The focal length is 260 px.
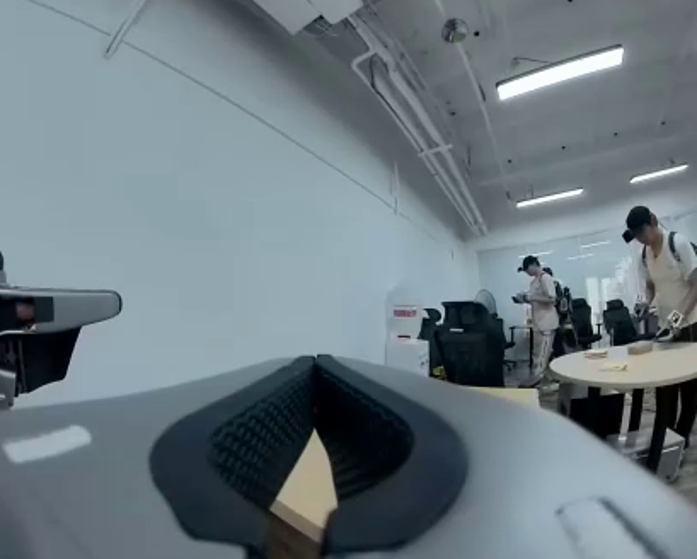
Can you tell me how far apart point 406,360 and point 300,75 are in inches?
95.40

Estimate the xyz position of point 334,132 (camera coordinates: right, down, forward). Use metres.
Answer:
(-0.089, -1.188, 1.862)

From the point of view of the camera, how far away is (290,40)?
58.28 inches

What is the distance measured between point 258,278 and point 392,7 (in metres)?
2.590

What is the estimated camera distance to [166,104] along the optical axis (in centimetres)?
79.2

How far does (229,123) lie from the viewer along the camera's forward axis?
1.075 meters

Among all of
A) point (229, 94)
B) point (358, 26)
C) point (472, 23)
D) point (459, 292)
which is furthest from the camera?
point (459, 292)

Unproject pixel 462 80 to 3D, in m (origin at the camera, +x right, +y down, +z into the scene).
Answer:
(1.473, -2.308, 2.450)

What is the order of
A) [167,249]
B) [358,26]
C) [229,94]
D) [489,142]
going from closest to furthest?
[167,249] < [229,94] < [358,26] < [489,142]

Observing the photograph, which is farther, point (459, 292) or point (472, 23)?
point (459, 292)

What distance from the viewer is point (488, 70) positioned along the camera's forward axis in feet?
7.345

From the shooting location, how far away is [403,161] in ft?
10.011

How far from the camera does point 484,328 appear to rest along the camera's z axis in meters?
1.416

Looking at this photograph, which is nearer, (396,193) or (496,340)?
(496,340)

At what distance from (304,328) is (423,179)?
10.223 feet

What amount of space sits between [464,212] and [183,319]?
4.280 m

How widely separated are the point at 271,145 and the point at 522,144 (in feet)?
14.362

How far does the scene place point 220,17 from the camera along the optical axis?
37.60 inches

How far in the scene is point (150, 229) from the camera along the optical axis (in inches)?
31.35

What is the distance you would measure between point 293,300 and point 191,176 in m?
0.828

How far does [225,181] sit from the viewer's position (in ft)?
3.513

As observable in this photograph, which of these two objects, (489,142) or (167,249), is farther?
(489,142)

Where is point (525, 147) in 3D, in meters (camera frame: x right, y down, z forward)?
(3.144, -2.115, 3.686)
